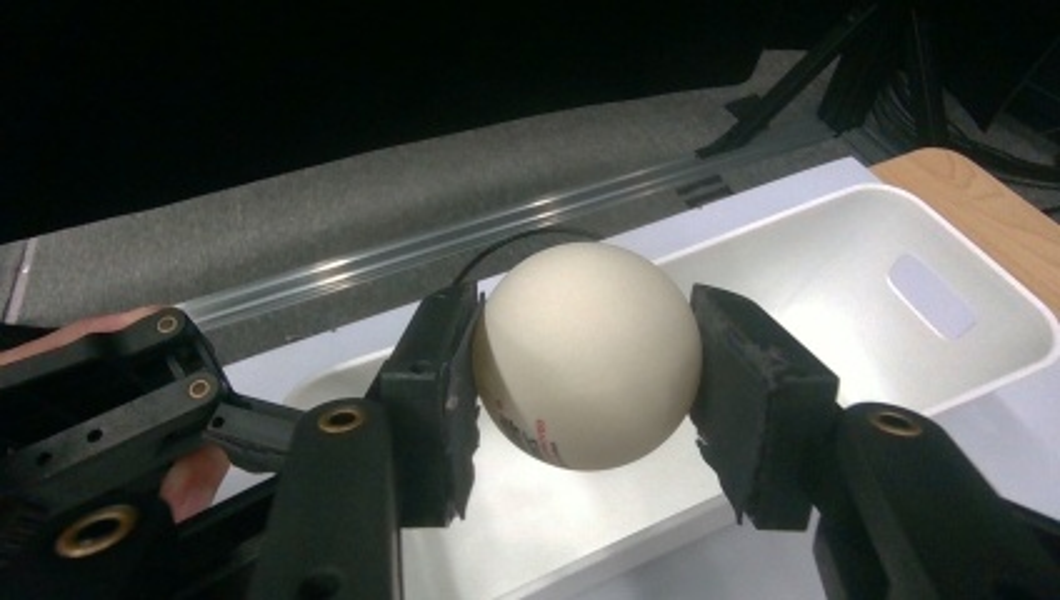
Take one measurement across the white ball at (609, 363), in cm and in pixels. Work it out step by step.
Physical size ≈ 3.8 cm
Endpoints: (477, 320), (693, 391)
Size in the image = √((693 - 477)² + (391 - 320)²) = 227 px
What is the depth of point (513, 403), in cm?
8.7
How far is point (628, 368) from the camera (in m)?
0.081
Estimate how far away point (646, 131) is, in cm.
141.7
